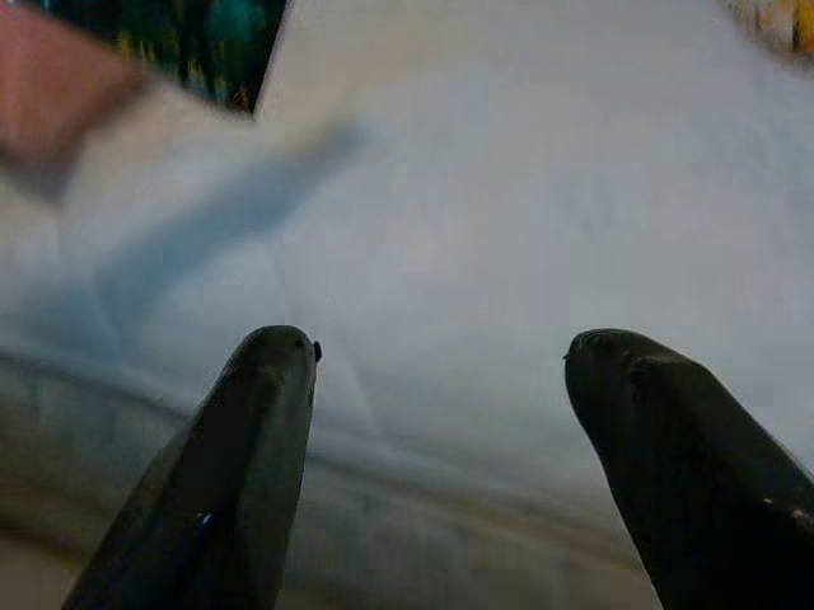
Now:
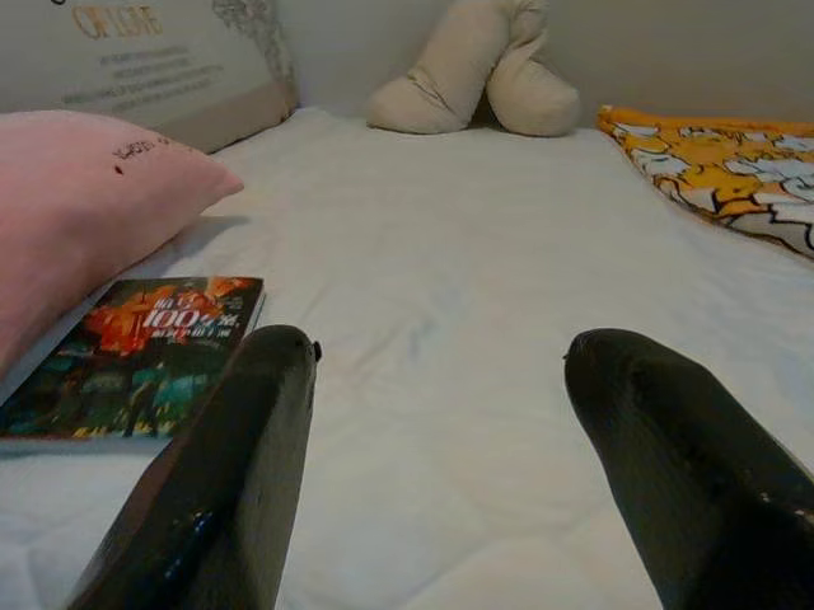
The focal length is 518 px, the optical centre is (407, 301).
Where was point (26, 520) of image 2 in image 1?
[95, 232]
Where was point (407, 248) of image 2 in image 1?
[449, 47]
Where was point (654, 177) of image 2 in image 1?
out of view
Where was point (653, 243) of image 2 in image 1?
[715, 59]
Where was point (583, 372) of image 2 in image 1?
on the gripper
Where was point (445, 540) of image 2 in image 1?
[444, 276]
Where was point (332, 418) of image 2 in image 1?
[356, 180]
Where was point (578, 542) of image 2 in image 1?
[562, 288]
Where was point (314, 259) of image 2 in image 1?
[353, 51]
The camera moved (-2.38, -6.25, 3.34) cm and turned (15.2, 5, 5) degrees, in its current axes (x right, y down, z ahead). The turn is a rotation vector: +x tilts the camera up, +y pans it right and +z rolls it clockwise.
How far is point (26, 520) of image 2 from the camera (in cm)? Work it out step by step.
Same point in image 1: (95, 232)
Lens distortion: small
Without the rotation = (95, 232) rotated by (-15.2, -5, -5) degrees = (28, 402)
Parallax in y = 402 − 520 = -118 px
Pixels from centre = 402 − 301 = 101 px
Depth = (focal length × move down − pixels from centre × move ahead) ÷ parallax = (518 × (-6.25) − 101 × 3.34) ÷ (-118) = (-3237.5 − 337.34) ÷ (-118) = -3574.84 ÷ (-118) = 30.3 cm
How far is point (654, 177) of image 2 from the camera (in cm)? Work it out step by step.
Same point in image 1: out of view, so can't triangulate
Depth by eye ≈ 83.1 cm
